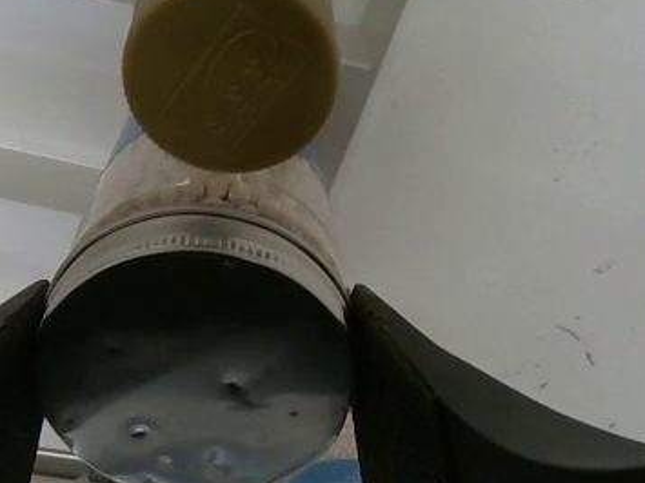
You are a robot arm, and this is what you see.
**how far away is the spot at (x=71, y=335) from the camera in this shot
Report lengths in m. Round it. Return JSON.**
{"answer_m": 0.12}

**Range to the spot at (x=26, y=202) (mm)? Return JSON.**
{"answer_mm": 273}

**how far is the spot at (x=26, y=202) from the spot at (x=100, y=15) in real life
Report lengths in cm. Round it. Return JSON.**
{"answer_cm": 9}

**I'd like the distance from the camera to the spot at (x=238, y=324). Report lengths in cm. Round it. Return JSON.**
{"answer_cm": 12}

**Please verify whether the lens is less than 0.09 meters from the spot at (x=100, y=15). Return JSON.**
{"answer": false}

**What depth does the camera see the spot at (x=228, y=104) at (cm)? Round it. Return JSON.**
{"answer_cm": 9}

